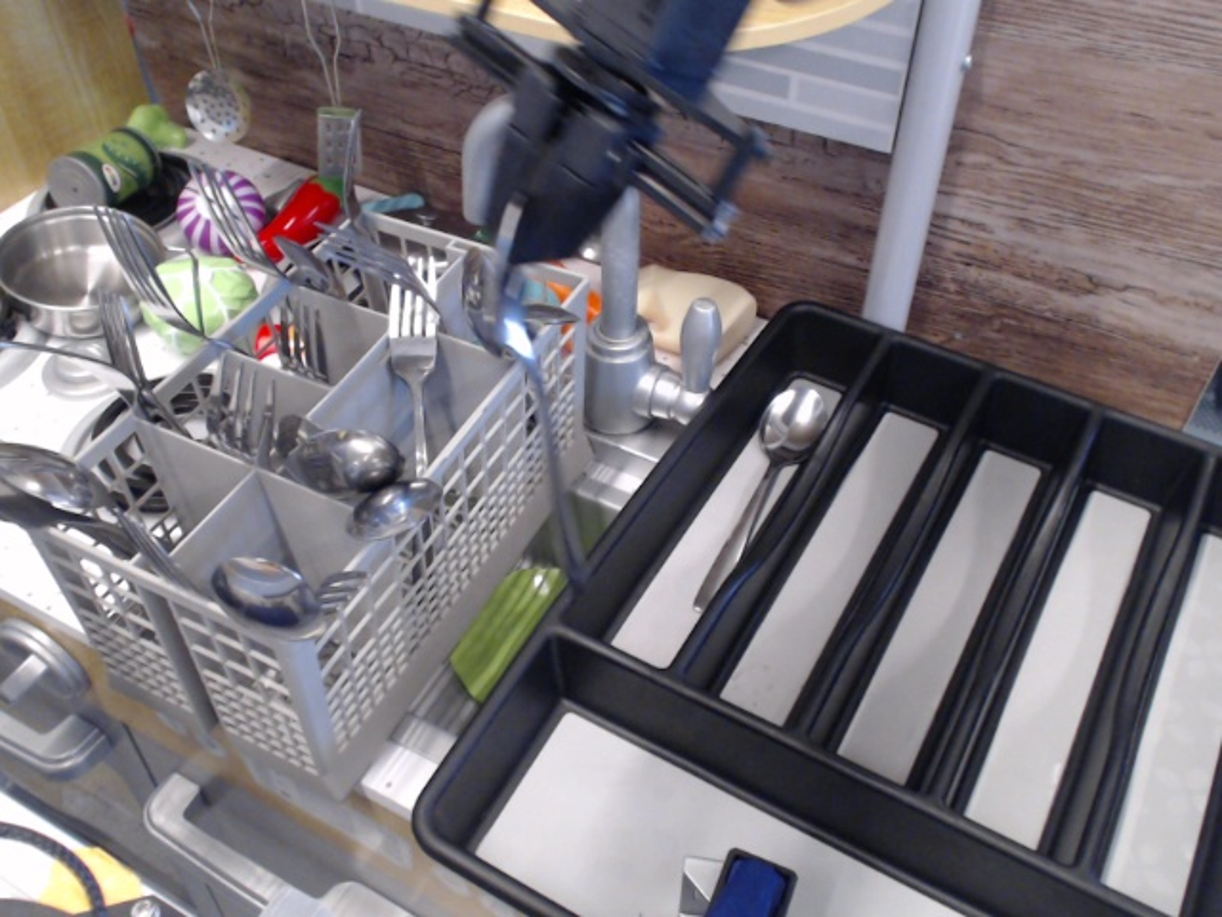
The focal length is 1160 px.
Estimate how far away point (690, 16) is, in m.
0.309
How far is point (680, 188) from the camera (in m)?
0.317
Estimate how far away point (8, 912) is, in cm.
25.9
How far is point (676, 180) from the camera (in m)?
0.317
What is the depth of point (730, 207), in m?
0.320
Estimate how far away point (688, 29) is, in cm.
31.3
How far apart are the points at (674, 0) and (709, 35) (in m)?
0.027
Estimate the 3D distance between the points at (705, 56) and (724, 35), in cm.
0.8
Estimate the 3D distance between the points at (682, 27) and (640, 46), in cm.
1.3
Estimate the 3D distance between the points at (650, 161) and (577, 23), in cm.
4.1
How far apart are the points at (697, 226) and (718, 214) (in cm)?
0.6
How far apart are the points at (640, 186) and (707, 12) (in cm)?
4.9
